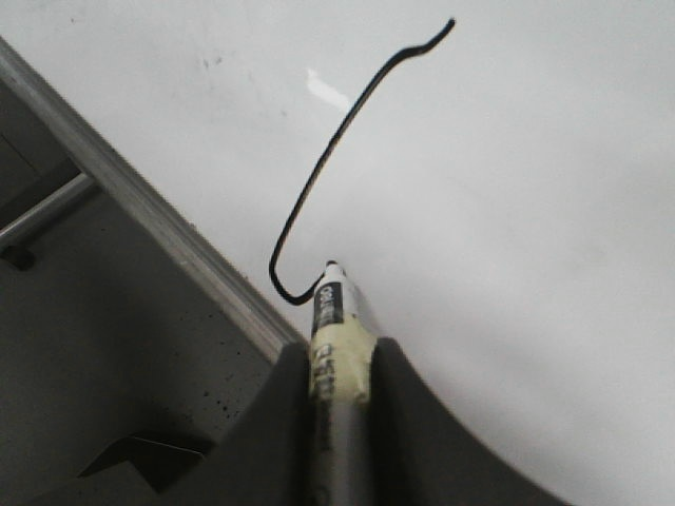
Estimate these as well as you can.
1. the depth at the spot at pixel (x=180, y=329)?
1112 millimeters
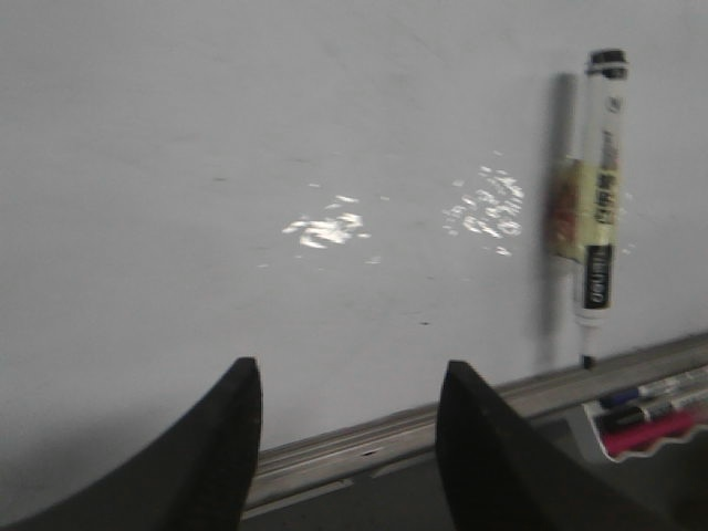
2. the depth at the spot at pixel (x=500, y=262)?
237 millimeters
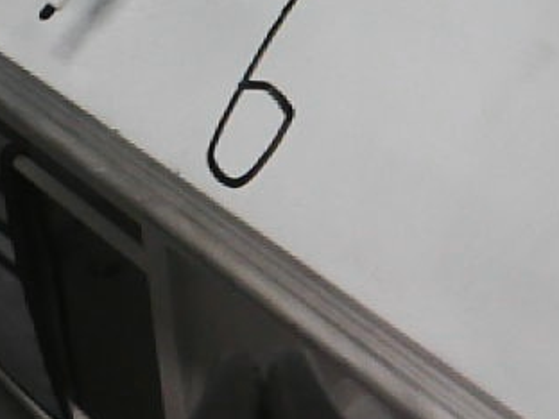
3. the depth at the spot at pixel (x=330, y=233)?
297 millimeters
